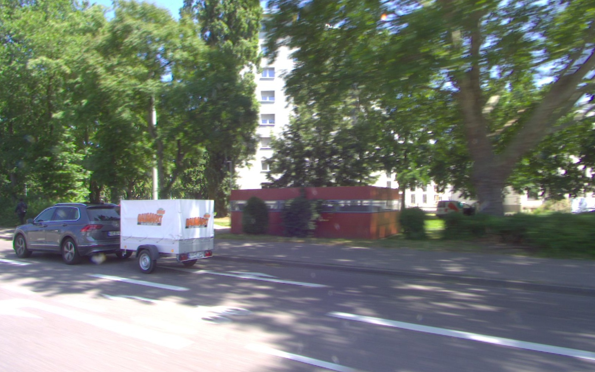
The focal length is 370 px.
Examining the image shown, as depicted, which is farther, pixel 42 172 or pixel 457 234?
pixel 42 172

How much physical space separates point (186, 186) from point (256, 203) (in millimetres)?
60089

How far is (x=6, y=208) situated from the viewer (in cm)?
2493

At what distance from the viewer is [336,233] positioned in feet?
54.1

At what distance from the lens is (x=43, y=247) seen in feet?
33.3

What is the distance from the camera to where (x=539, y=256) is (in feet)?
31.9

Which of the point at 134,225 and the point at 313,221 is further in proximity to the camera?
the point at 313,221

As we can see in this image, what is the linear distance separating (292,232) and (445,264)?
8147 mm

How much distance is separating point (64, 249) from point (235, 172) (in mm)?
28333

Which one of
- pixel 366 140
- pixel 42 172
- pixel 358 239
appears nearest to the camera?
pixel 358 239

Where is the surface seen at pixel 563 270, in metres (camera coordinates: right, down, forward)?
(5.76, 1.77, 8.15)

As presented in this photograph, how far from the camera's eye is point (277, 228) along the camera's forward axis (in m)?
18.1

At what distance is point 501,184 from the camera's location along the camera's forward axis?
1281 cm

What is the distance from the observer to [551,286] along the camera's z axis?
679 cm

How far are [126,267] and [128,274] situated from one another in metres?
1.13

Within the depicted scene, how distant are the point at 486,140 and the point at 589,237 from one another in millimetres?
4660

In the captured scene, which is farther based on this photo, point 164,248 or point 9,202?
point 9,202

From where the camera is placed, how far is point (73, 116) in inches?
703

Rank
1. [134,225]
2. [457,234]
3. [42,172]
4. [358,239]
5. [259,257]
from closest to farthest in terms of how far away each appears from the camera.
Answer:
[134,225], [259,257], [457,234], [358,239], [42,172]

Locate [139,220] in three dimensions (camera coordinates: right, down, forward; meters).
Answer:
(-3.85, 0.80, 8.76)

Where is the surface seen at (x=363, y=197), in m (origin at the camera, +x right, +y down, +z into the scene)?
(2.85, 0.47, 15.95)

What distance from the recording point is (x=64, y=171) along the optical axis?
2385 cm

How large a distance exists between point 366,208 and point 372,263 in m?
7.14
